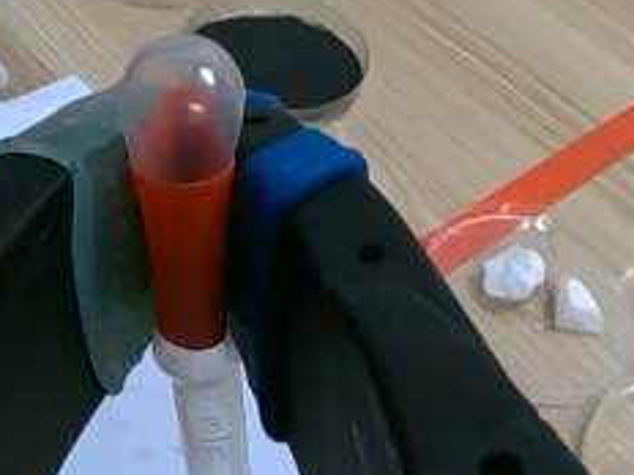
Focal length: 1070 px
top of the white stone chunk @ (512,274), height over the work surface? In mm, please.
Approx. 15 mm
